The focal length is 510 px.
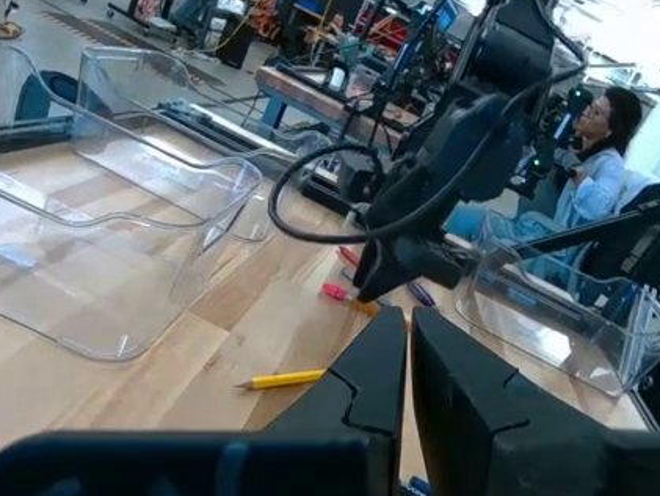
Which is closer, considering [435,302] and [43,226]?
[43,226]

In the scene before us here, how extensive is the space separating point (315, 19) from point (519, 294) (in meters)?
4.246

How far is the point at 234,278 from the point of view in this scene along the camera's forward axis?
1.517 feet

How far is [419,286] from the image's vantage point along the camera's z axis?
1.999ft

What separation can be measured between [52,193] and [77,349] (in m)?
0.197

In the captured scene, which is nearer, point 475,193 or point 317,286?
point 475,193

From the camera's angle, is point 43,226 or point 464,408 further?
point 43,226

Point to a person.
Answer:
(596, 162)

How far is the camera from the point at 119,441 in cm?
3.6

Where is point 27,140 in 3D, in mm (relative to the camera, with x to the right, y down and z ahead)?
(-294, -105, 516)

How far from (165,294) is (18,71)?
1.095 ft

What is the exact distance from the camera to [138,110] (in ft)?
2.249

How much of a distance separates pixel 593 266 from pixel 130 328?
63.8 cm

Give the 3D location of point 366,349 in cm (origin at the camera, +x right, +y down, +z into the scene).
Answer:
(0.6, 1.6, 8.3)

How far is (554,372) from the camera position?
564 mm

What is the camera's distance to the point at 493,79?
0.428 m

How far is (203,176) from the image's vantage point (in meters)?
0.625

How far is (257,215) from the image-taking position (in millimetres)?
597
